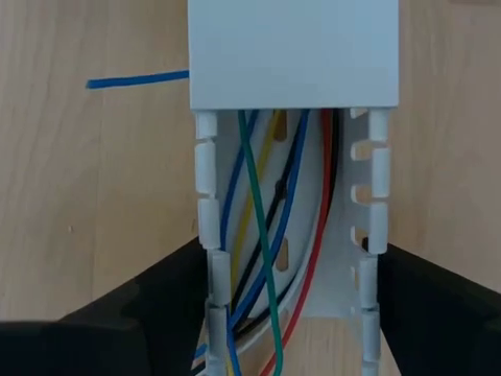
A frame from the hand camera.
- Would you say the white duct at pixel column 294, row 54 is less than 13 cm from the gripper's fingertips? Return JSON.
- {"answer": true}
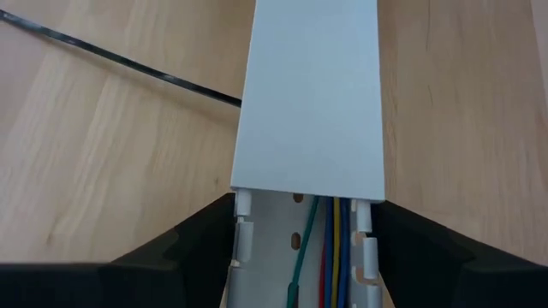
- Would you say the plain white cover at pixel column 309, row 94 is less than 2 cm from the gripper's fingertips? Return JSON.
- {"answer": false}
